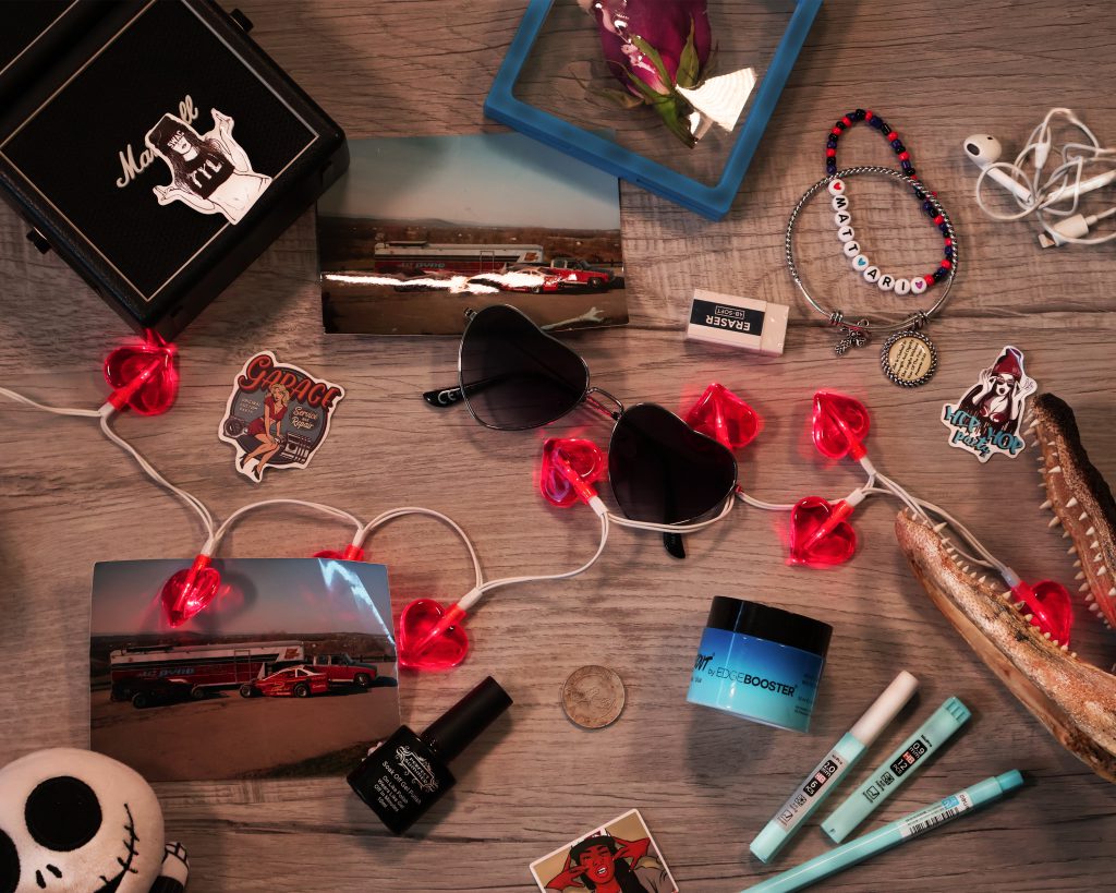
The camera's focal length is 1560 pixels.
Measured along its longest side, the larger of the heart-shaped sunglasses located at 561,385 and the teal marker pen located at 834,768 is the heart-shaped sunglasses.
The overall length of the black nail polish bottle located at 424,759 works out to 8.2 centimetres.
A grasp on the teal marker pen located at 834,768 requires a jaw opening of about 1.3 centimetres.
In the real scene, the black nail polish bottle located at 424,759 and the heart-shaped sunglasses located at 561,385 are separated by 19.0 centimetres, point to point.
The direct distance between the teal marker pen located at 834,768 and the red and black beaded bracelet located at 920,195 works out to 28.7 centimetres.
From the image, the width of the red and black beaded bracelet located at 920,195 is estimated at 5.2 centimetres.
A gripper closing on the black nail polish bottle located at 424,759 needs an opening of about 3.6 centimetres.
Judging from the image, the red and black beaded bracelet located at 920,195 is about 9.5 centimetres long.
